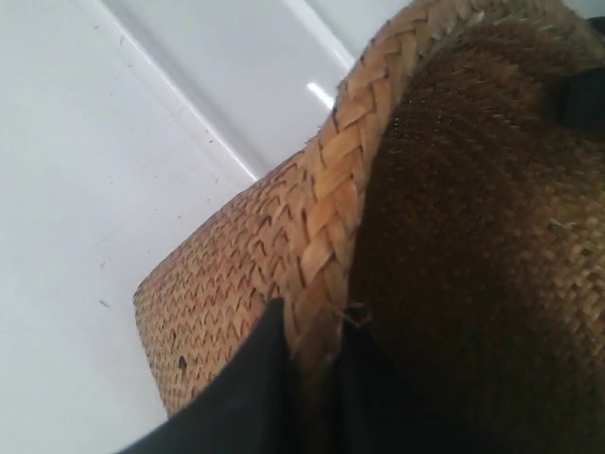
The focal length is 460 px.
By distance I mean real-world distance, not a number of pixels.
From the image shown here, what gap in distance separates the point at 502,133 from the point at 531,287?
0.237 ft

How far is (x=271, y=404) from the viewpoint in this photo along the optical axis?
73mm

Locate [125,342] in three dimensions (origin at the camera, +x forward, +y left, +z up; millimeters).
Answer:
(297, 111, -87)

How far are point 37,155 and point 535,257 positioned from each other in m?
0.317

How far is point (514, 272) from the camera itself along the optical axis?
21.9 centimetres

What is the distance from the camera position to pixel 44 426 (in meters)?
0.272

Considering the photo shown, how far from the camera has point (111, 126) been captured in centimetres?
35.2

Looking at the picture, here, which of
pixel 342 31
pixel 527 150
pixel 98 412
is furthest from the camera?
pixel 342 31

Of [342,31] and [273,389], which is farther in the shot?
[342,31]

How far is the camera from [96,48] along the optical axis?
364mm

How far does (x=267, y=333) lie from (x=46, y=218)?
273 millimetres

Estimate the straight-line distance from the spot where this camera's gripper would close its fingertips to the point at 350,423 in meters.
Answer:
0.053

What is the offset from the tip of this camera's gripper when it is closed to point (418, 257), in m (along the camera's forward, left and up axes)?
(0.113, -0.057, 0.006)

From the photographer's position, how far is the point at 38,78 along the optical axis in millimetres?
346

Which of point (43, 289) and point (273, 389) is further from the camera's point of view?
point (43, 289)

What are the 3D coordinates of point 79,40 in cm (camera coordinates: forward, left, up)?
(36.1, 17.0, 12.8)

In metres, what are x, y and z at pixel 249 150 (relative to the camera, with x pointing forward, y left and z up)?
(0.364, 0.041, 0.043)

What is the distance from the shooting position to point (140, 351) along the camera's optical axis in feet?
0.974

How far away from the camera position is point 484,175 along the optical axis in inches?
8.51

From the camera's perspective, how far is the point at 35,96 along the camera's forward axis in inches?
13.44

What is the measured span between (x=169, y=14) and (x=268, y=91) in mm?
98

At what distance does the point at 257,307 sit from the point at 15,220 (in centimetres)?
25.0

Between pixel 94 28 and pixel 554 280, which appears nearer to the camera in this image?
pixel 554 280

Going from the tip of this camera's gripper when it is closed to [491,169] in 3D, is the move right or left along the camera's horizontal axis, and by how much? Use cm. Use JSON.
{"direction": "right", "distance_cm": 8.5}

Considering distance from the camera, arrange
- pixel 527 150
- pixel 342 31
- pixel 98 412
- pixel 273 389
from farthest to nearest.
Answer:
1. pixel 342 31
2. pixel 98 412
3. pixel 527 150
4. pixel 273 389

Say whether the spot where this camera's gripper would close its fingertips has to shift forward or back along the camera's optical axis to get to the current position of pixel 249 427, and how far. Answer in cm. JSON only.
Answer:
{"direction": "back", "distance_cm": 5.4}

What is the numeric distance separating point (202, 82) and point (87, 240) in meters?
0.148
